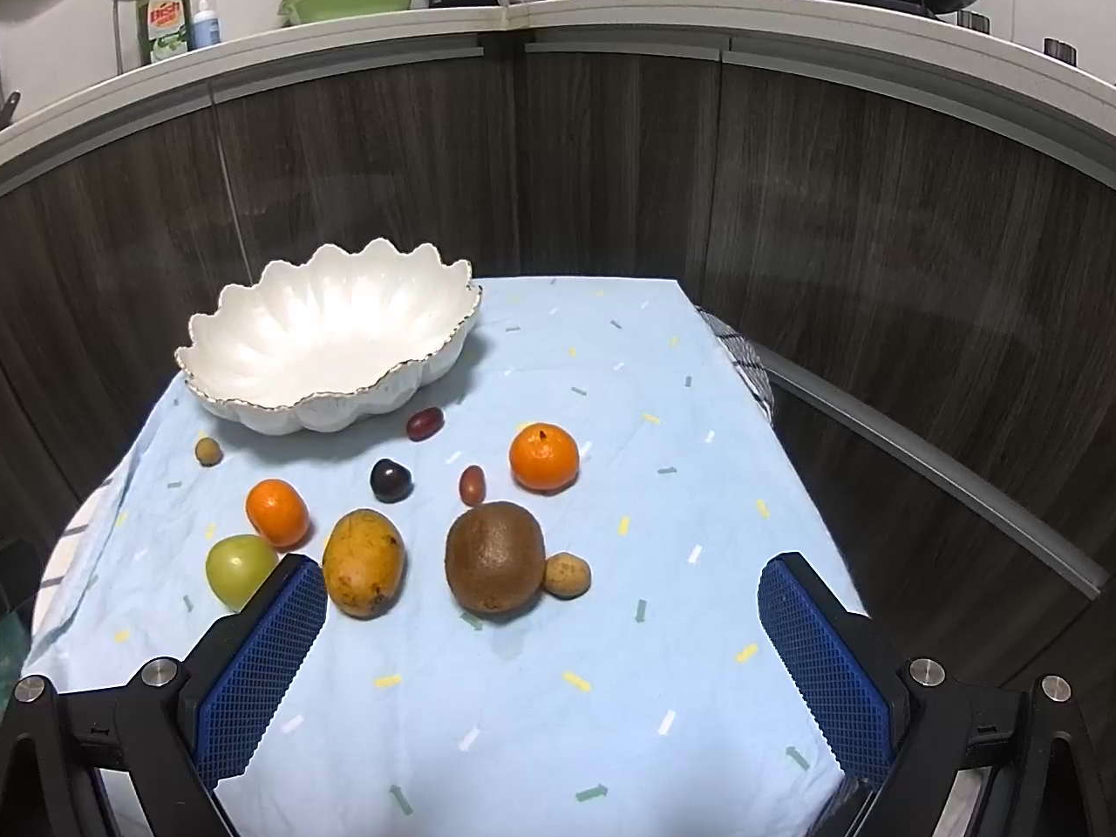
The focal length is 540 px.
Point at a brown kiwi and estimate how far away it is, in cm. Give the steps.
Position in the image: (492, 542)
Edges: (494, 502), (494, 613)
Span in the image = 613 − 502 = 111 px
Actual span ≈ 6.0 cm
Depth = focal length × actual span / span in the image = 540 × 6.0 / 111 = 29.2 cm
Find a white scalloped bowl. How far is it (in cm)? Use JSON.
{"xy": [337, 338], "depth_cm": 52.6}
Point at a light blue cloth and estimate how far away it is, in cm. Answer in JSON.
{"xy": [453, 786], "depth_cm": 20.2}
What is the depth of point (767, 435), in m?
0.383
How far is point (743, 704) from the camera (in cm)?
22.7
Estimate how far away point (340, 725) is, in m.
0.224
